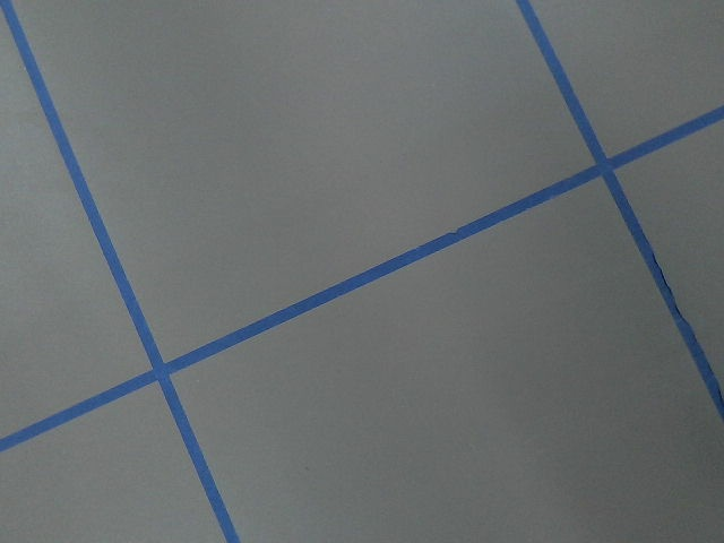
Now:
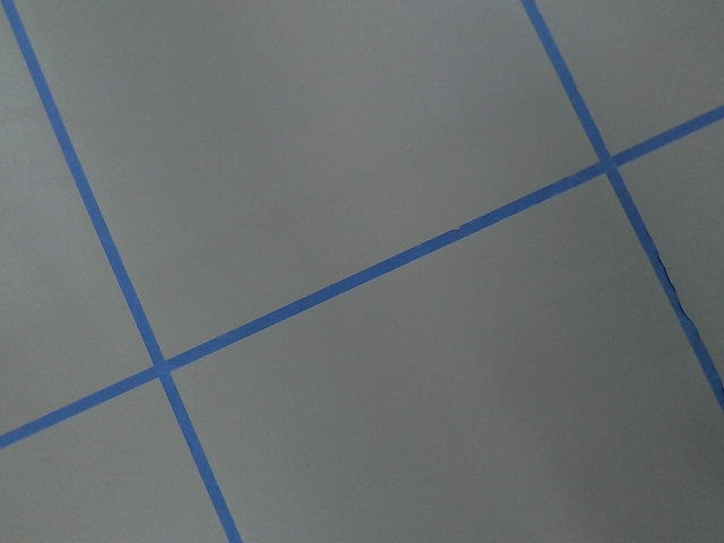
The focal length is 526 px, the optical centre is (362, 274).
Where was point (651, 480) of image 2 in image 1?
[648, 481]
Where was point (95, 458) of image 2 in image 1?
[94, 461]
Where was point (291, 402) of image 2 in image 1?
[290, 404]
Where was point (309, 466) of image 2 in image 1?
[308, 469]
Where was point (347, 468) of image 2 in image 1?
[346, 471]
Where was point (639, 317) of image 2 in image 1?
[636, 319]
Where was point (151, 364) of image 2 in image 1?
[150, 368]
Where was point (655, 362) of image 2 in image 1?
[652, 364]
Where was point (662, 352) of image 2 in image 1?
[659, 353]
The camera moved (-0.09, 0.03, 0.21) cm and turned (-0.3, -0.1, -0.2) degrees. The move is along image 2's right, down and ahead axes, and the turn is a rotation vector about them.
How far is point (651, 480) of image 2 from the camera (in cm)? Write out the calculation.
Same point in image 1: (648, 481)
Lens distortion: small
Corrected for the turn = (648, 481) rotated by (0.3, 0.1, 0.2) degrees = (648, 479)
Disparity in x = 648 - 651 = -3 px, too small to triangulate
Depth by eye: about 41.7 cm
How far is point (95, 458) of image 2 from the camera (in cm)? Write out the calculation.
Same point in image 1: (94, 461)
Lens distortion: small
Corrected for the turn = (94, 461) rotated by (0.3, 0.1, 0.2) degrees = (95, 457)
Disparity in y = 457 - 458 = -1 px, too small to triangulate
Depth by eye: about 43.3 cm
